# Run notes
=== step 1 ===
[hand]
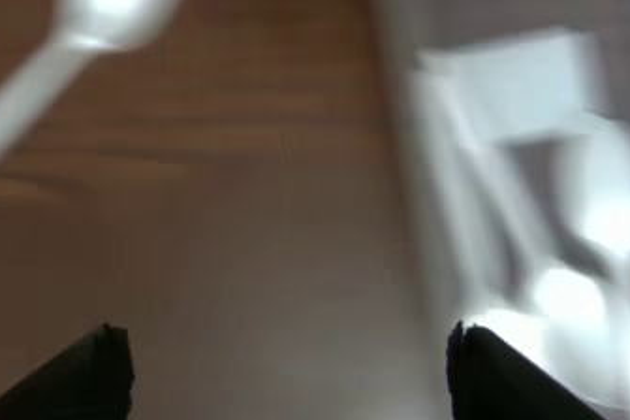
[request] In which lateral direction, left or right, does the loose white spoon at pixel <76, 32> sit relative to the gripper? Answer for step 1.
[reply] left
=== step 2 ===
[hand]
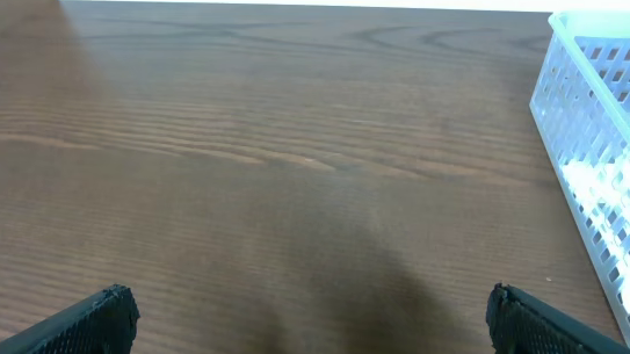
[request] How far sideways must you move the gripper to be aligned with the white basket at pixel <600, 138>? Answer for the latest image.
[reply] 18.8 cm to the right
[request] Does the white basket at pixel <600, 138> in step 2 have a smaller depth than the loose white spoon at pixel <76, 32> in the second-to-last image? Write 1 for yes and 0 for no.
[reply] 1
